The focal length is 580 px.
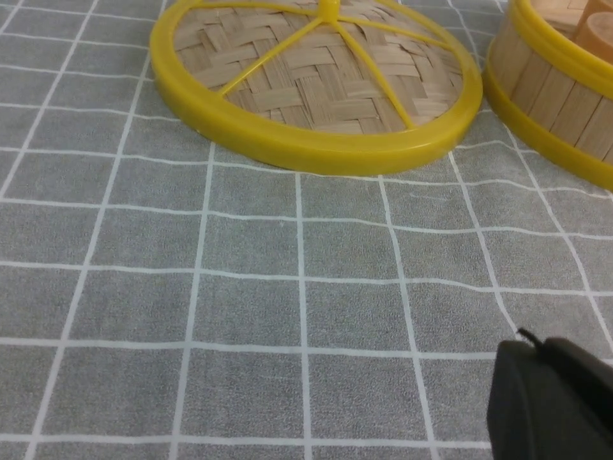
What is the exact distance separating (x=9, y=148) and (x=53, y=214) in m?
0.052

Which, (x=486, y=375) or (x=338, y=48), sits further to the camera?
(x=338, y=48)

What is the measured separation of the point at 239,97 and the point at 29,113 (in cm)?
11.0

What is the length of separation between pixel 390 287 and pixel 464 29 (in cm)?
30.5

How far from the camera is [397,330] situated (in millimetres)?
246

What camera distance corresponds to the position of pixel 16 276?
0.771 feet

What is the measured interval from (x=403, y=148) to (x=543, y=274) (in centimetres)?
9.5

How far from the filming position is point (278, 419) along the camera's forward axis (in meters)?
0.209

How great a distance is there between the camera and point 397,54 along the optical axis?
13.77 inches

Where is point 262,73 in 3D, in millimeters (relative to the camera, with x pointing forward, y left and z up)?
(319, 24, 86)

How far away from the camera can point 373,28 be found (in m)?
0.357

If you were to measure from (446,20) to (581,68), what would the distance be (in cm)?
18.8

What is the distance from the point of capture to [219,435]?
20.1cm

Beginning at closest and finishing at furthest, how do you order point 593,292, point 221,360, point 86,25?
1. point 221,360
2. point 593,292
3. point 86,25

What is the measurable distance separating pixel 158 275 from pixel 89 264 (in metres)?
0.029

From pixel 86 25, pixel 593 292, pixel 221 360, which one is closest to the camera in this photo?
pixel 221 360

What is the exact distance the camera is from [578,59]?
322mm

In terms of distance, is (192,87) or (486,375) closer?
(486,375)

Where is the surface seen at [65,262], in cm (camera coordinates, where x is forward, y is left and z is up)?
(24.4, 10.1, -1.4)

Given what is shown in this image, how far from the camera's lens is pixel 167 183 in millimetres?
287

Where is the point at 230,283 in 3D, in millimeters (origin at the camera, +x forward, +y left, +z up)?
(249, 33, -23)

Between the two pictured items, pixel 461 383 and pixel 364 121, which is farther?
pixel 364 121

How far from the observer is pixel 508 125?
37.9cm
